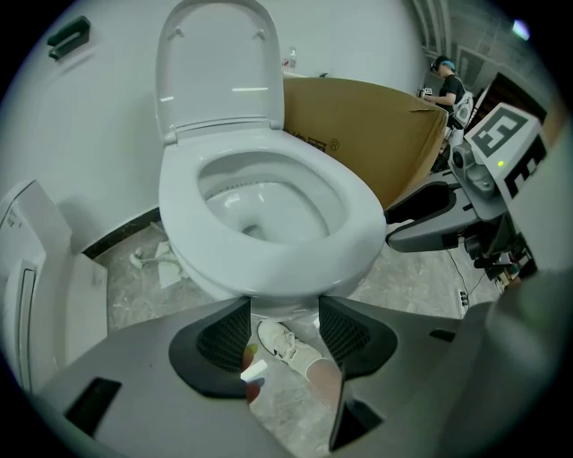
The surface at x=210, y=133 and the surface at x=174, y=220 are 0.36 m apart.
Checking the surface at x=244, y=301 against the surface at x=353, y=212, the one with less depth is the surface at x=244, y=301.
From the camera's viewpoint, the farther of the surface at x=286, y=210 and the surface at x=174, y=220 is the surface at x=286, y=210.
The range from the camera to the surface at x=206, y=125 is 0.30 m.
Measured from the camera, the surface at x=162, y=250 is 0.51 m away.
